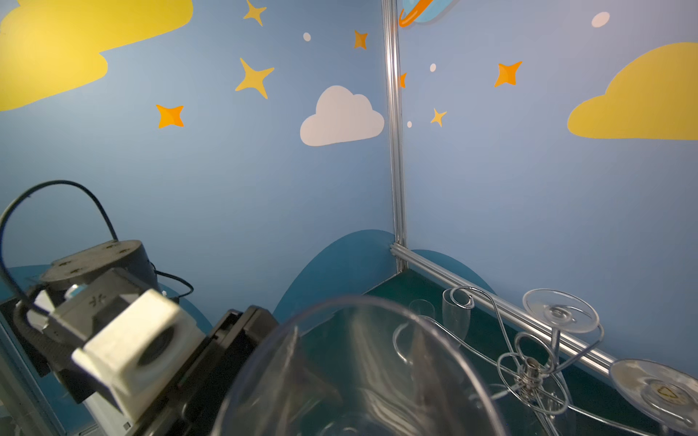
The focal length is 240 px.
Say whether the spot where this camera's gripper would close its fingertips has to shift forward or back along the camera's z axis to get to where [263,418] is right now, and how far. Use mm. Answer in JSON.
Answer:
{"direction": "back", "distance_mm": 25}

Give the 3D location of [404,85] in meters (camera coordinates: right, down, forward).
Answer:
(0.179, -0.357, 0.820)

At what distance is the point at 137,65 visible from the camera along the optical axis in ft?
1.661

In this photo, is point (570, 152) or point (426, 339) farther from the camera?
point (570, 152)

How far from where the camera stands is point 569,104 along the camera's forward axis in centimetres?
47.4

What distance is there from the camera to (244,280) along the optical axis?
707mm

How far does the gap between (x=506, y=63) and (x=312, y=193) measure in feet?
1.919

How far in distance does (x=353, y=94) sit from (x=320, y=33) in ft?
0.601

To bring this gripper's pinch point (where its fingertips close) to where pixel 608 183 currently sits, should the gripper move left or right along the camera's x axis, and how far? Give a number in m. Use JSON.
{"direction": "right", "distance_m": 0.483}

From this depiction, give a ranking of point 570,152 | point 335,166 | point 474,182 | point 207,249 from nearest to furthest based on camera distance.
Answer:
point 570,152 → point 207,249 → point 474,182 → point 335,166

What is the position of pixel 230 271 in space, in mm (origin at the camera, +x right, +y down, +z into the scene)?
(-337, 190, 681)

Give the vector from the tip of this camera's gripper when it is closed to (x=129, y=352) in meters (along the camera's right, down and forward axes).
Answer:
(-0.091, 0.009, 0.007)

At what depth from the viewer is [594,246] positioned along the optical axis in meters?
0.498

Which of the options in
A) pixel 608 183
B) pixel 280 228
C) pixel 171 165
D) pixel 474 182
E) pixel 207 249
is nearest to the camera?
pixel 608 183

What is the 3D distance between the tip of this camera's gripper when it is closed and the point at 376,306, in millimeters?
18

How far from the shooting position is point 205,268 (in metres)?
0.647

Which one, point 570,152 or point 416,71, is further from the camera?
point 416,71

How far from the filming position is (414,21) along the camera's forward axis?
73.2 centimetres

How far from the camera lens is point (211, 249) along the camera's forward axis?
64.5cm

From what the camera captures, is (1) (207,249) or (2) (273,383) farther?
(1) (207,249)

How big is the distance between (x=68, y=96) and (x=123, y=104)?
0.078 meters

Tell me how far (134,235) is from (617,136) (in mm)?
988

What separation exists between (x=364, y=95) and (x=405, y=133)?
0.625ft

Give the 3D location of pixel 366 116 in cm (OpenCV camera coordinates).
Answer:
(5.3, -26.1, 82.6)

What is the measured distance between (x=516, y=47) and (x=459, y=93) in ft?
0.507

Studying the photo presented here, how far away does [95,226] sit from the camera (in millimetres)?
518

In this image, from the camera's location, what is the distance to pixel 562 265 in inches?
21.69
